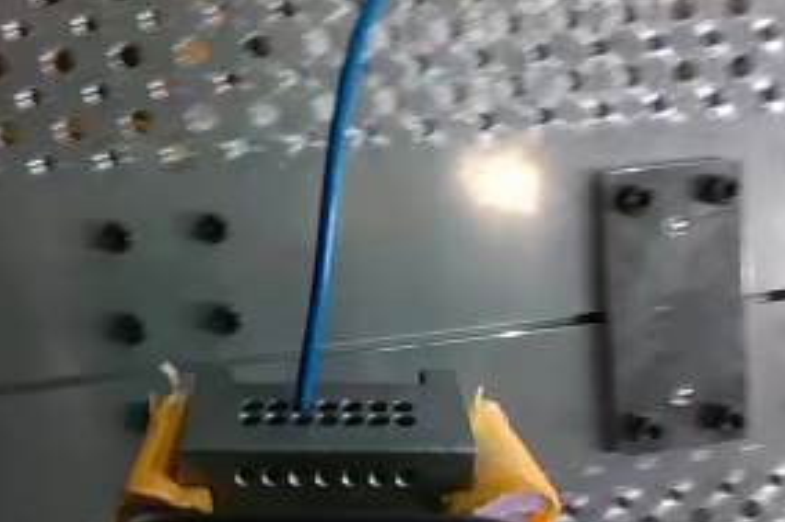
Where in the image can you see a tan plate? I can't see the tan plate here.
